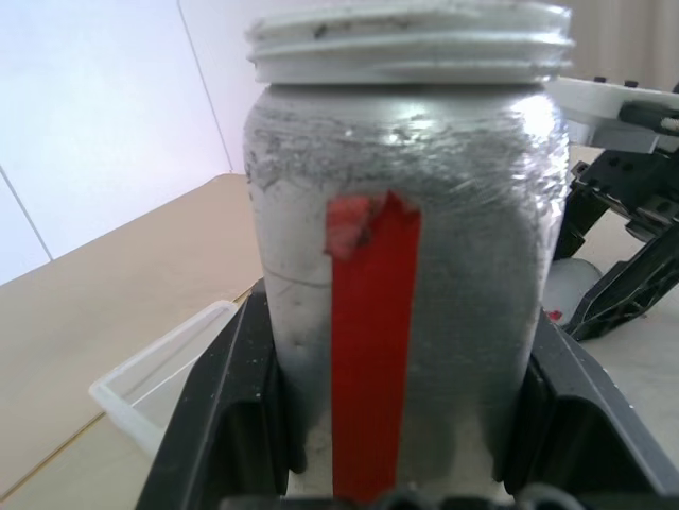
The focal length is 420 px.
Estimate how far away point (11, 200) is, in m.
0.551
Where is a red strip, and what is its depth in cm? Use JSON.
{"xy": [373, 234], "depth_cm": 5.8}
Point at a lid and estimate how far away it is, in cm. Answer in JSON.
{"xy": [439, 41], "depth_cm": 5.2}
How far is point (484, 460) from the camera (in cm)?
6.6
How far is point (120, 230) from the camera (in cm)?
66.4
